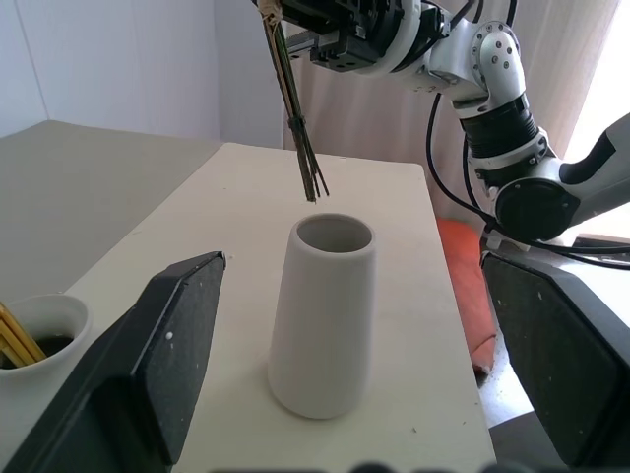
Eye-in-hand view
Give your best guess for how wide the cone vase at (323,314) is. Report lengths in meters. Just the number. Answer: 0.066
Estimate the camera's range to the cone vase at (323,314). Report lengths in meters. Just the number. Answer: 0.245
